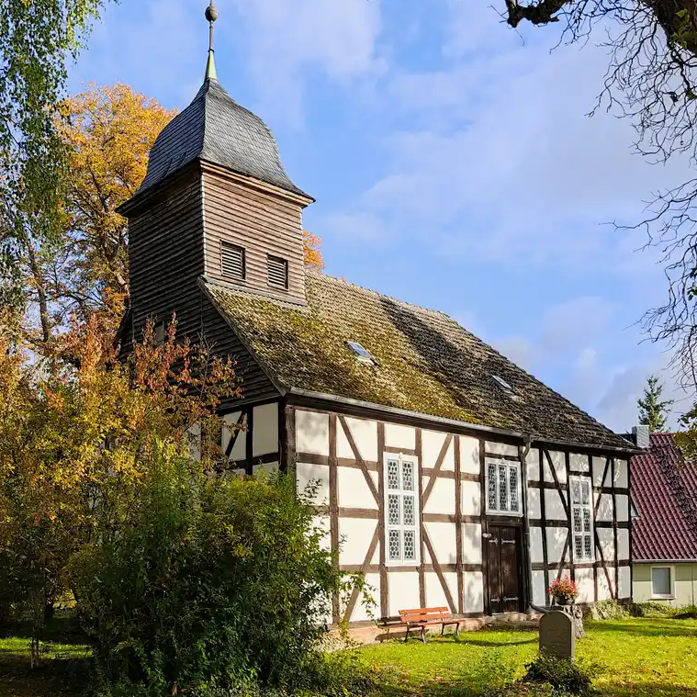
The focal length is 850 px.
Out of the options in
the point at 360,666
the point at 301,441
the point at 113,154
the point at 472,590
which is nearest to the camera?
the point at 360,666

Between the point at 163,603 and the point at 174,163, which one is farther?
the point at 174,163

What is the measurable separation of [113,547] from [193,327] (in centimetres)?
787

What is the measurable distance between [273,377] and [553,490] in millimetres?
8924

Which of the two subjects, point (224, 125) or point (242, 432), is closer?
point (242, 432)

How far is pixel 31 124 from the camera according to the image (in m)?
10.9

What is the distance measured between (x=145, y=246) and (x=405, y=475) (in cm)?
763

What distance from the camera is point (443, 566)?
55.8ft

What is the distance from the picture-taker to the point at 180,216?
1794 cm

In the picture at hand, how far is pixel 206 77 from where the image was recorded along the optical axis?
2024 centimetres

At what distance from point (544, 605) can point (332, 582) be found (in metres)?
10.2

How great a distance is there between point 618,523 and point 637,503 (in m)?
7.49

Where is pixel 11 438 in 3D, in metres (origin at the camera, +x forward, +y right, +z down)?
(10.97, -4.33, 1.16)

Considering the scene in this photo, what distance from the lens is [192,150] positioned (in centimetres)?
1812

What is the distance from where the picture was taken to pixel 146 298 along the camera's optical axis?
18.6 meters

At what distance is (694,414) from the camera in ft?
41.1

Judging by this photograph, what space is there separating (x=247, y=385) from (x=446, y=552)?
5.45m

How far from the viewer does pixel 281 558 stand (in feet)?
33.3

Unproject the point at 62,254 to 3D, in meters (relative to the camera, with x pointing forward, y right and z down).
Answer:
(25.40, -8.50, -2.79)

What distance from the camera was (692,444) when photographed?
14983 millimetres

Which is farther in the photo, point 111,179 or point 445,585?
point 111,179

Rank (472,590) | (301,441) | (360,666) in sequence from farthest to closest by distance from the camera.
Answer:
(472,590)
(301,441)
(360,666)

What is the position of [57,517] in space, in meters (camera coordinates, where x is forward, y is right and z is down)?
(10.87, -3.71, 2.15)
